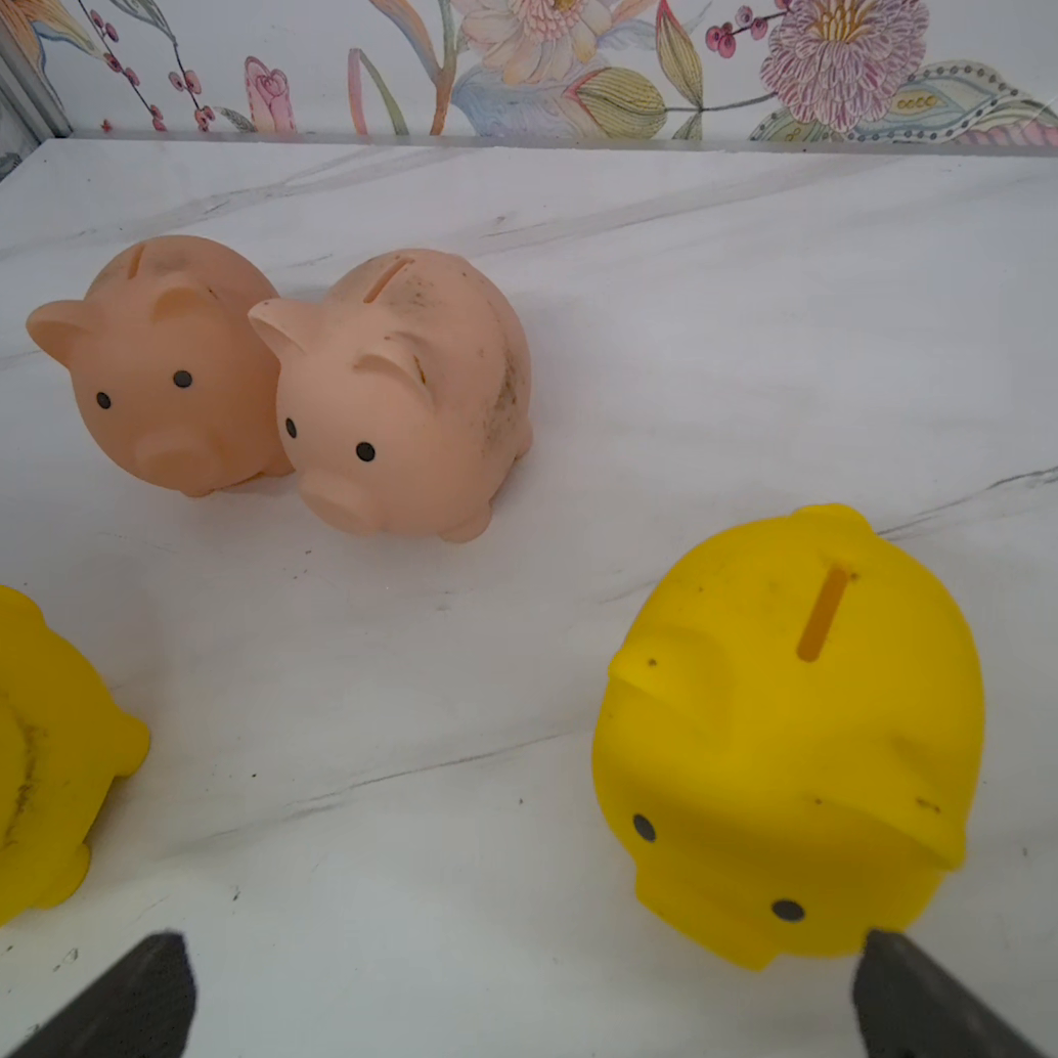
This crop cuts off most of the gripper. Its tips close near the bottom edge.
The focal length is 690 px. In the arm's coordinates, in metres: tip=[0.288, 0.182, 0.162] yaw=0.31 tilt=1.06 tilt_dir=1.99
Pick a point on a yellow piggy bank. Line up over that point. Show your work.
Yellow piggy bank: at (789, 731)
Spot straight below the gripper: (607, 1039)
Error right in the image ≈ 0.052 m
Error up in the image ≈ 0.050 m
Image right, in the arm's axes = (cos(yaw), sin(yaw)) = (cos(0.31), sin(0.31)) = (0.952, 0.305)
Image up, in the arm's axes = (-sin(yaw), cos(yaw)) = (-0.305, 0.952)
Move = error right × image right + error up × image up = 0.052 × (0.952, 0.305) + 0.050 × (-0.305, 0.952) = (0.034, 0.063) m
New position = tip + move = (0.288, 0.182) + (0.034, 0.063) = (0.322, 0.245) m
Distance to move = √(0.034² + 0.063²) = 0.072 m
Lined up before moving (within 0.02 m)? 0.072 ≥ 0.02, so no
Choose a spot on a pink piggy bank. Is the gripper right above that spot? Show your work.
Pink piggy bank: at (407, 368)
Spot straight below the gripper: (607, 1039)
Error right in the image ≈ -0.048 m
Error up in the image ≈ 0.176 m
Image right, in the arm's axes = (cos(yaw), sin(yaw)) = (cos(0.31), sin(0.31)) = (0.952, 0.305)
Image up, in the arm's axes = (-sin(yaw), cos(yaw)) = (-0.305, 0.952)
Move = error right × image right + error up × image up = -0.048 × (0.952, 0.305) + 0.176 × (-0.305, 0.952) = (-0.099, 0.153) m
New position = tip + move = (0.288, 0.182) + (-0.099, 0.153) = (0.189, 0.335) m
Distance to move = √((-0.099)² + 0.153²) = 0.182 m
Lined up (within 0.02 m)? 0.182 ≥ 0.02, so no
